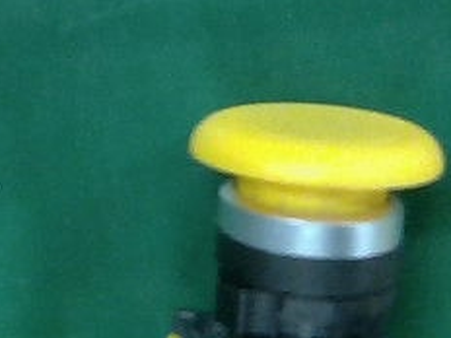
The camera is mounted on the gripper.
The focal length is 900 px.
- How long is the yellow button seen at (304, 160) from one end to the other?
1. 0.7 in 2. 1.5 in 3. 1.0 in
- 2.
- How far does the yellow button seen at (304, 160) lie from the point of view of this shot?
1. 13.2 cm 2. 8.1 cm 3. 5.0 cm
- 1.
